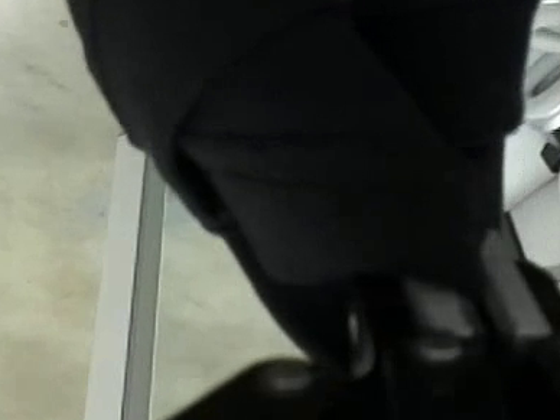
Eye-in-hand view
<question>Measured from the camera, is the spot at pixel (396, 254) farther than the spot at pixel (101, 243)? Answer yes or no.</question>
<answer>No.</answer>
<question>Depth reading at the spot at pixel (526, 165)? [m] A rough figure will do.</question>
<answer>Depth: 1.2 meters.</answer>
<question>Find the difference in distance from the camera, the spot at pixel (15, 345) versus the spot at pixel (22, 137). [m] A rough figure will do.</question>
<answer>Looks like 0.5 meters.</answer>
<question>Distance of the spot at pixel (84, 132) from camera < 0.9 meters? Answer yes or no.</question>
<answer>No.</answer>
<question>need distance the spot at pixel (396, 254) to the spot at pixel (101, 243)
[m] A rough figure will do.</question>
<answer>Roughly 2.1 meters.</answer>
